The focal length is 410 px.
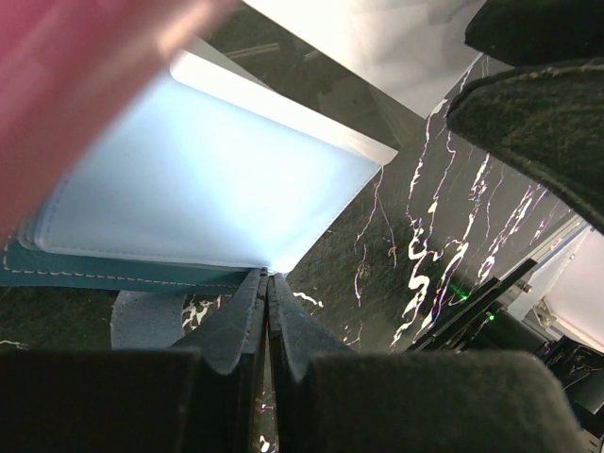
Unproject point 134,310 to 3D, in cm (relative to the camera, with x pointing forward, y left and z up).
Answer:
(11.9, 5.0, -2.5)

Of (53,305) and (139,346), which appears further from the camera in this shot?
(139,346)

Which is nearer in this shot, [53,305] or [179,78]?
[179,78]

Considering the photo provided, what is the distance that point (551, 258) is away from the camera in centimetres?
54.9

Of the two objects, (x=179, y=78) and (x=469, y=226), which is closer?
(x=179, y=78)

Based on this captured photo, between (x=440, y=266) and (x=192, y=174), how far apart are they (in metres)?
0.229

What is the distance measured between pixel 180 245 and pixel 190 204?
0.014m

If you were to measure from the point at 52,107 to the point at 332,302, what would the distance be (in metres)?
0.162

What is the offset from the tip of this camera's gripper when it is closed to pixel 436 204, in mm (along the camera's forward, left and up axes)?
(75, -85, 31)

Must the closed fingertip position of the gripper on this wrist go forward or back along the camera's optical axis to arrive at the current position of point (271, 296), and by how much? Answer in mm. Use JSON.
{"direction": "back", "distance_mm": 30}

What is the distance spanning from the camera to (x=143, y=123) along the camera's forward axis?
80 millimetres

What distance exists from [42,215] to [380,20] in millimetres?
88

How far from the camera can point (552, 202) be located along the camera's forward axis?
390 millimetres

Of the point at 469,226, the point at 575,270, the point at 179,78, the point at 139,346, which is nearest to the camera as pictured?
the point at 179,78

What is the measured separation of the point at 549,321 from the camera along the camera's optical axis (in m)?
0.726

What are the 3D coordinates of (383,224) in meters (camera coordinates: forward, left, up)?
(0.197, -0.038, 0.001)

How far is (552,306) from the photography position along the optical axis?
74.0cm

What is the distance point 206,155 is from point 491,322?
42.2 cm

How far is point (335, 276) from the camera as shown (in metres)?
0.196

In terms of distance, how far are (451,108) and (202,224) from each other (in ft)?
0.223

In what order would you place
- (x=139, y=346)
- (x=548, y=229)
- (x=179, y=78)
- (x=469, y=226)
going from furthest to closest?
(x=548, y=229) > (x=469, y=226) > (x=139, y=346) > (x=179, y=78)

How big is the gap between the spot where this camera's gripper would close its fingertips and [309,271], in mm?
33

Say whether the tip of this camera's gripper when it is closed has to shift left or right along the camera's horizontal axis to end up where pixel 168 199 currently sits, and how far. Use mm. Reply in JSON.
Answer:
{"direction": "left", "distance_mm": 19}

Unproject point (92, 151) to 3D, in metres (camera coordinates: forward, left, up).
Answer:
(0.078, 0.042, 0.015)

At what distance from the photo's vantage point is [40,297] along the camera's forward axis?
0.098m

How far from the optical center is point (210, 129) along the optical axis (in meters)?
0.092

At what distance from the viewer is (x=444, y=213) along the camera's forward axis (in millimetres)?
238
